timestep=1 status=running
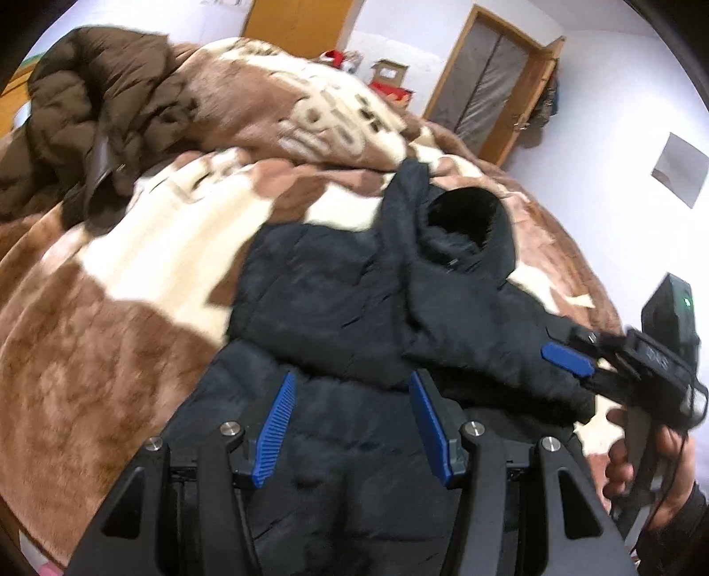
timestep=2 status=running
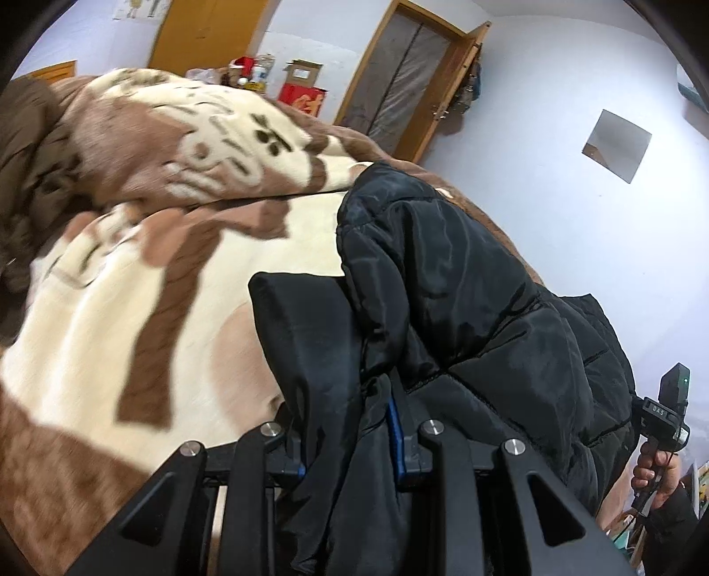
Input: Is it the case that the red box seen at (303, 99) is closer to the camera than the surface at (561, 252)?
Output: no
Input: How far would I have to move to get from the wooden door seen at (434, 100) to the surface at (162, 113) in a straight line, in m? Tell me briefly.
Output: Close to 2.310 m.
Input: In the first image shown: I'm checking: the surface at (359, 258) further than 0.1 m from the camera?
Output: yes
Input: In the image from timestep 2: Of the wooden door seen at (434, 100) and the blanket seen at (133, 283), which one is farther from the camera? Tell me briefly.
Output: The wooden door is more distant.
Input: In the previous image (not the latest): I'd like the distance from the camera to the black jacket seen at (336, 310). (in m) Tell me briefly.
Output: I'd say 0.252 m.
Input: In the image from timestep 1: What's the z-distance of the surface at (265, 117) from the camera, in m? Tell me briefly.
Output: The camera is 0.428 m from the surface at (265, 117).
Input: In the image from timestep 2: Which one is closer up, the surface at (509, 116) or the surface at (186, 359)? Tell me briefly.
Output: the surface at (186, 359)
